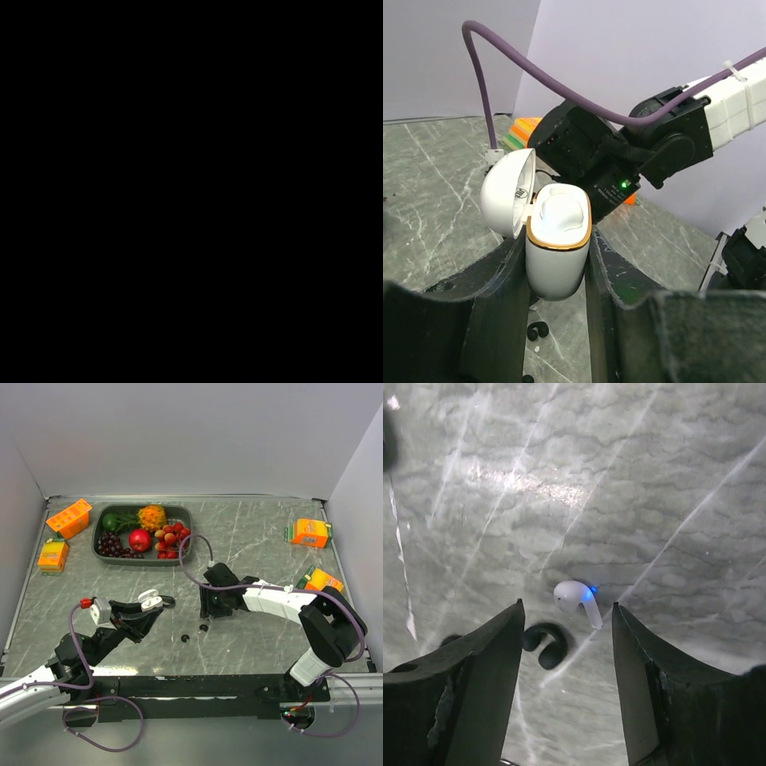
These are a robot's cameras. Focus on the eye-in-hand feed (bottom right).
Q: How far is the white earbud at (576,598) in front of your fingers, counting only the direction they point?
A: 0.4 in
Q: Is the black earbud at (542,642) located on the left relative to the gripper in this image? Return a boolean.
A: true
